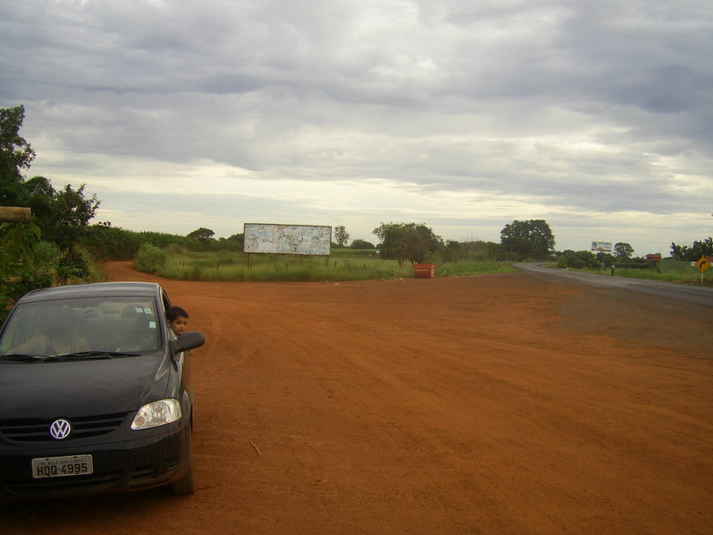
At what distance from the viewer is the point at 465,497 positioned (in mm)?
4692

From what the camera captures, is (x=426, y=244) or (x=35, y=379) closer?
(x=35, y=379)

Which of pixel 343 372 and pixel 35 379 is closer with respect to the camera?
pixel 35 379

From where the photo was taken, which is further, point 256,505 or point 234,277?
point 234,277

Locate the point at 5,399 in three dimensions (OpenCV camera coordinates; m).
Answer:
(-2.40, 0.91, 4.33)

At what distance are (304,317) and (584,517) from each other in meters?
12.9

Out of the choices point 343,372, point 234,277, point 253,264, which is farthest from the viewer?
point 253,264

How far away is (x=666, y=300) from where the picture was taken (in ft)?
75.1

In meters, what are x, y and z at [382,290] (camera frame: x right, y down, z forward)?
(1.16, 1.04, 28.31)

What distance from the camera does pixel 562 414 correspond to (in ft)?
23.0

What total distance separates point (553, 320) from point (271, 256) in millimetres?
32946

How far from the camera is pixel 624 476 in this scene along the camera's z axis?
5166 millimetres

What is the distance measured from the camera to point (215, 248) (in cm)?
6444

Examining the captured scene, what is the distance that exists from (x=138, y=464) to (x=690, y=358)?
32.7 feet

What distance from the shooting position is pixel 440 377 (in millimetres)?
9065

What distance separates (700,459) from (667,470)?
21.0 inches

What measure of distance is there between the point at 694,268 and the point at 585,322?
43058mm

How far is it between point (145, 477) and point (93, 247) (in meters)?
37.5

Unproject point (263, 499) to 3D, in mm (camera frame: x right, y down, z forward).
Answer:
(-684, 1707, 4636)

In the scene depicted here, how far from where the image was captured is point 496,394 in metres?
7.95

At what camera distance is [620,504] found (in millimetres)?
4589

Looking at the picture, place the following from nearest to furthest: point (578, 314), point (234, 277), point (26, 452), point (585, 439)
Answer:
point (26, 452), point (585, 439), point (578, 314), point (234, 277)

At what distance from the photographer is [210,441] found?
6.04 meters
